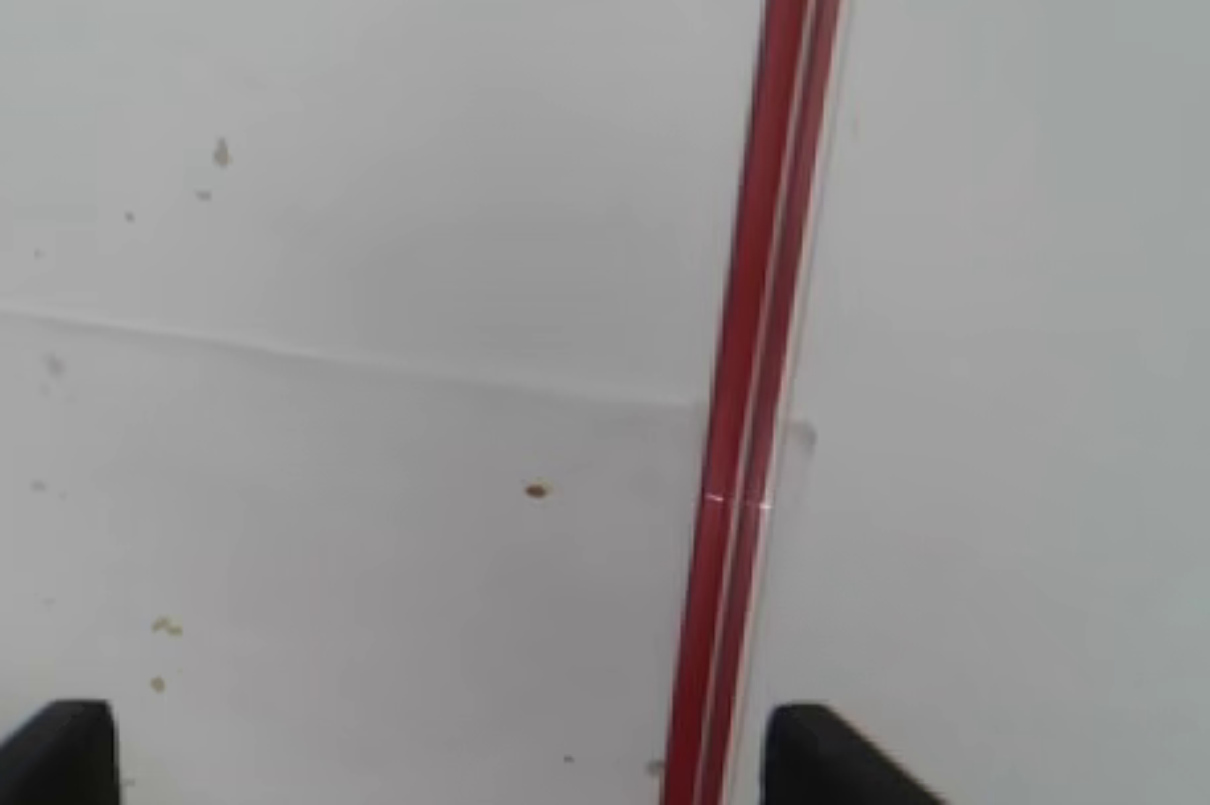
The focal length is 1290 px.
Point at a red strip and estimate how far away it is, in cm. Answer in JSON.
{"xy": [721, 573], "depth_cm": 21.3}
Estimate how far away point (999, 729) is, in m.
0.218
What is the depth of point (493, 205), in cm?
19.7
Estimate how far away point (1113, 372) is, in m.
0.199
